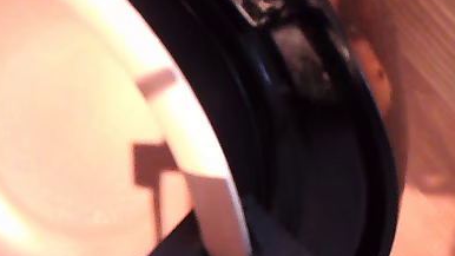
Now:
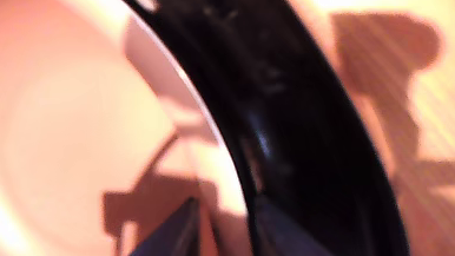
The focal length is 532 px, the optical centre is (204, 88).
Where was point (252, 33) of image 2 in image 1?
out of view
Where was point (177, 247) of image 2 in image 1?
on the gripper
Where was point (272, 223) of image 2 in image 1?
on the gripper
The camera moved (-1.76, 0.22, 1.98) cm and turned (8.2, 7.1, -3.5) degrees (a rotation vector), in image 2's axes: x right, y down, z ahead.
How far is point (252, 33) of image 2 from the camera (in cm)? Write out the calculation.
In image 1: out of view, so can't triangulate
Depth ≈ 12.8 cm
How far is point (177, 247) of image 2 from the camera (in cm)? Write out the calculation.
In image 1: it moves with the camera, so can't triangulate
Depth ≈ 10.3 cm
